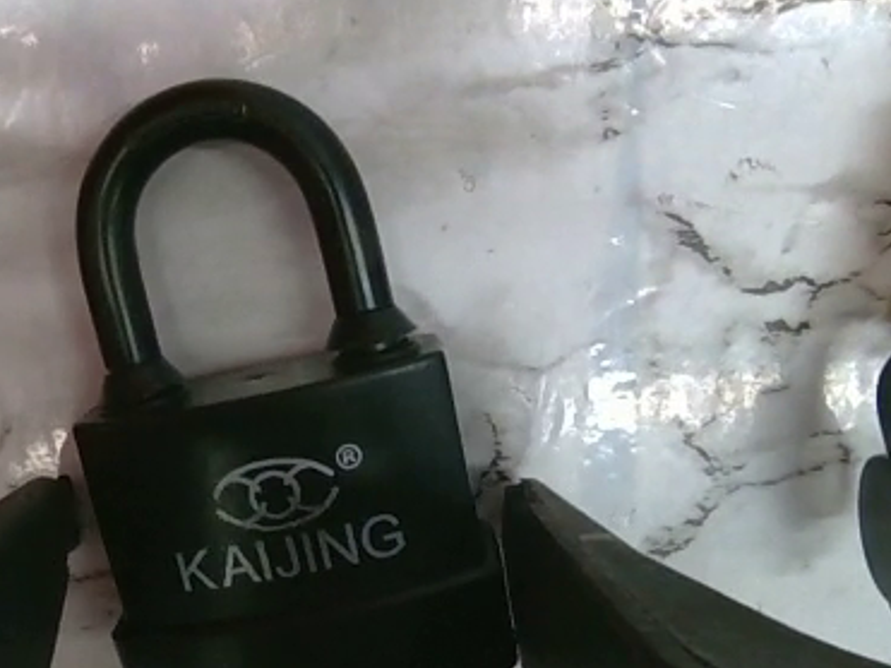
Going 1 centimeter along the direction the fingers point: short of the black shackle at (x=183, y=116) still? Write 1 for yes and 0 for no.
1
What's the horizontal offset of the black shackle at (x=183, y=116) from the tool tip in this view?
1.3 centimeters to the left, roughly.
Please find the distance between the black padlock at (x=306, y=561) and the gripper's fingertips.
It's 1.9 centimeters.
